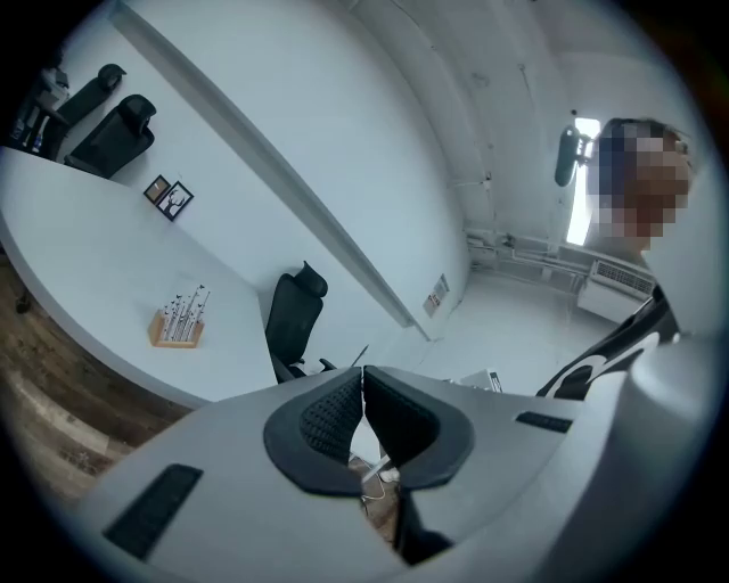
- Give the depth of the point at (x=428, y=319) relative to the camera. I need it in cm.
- about 215.3 centimeters
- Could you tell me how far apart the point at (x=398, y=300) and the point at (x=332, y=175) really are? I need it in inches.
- about 49.4 inches
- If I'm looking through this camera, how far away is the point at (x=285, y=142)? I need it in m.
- about 0.766 meters
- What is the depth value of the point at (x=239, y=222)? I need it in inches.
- about 34.6 inches
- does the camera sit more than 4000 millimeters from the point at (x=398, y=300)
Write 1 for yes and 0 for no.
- 0
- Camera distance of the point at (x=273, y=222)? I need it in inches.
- about 39.4 inches
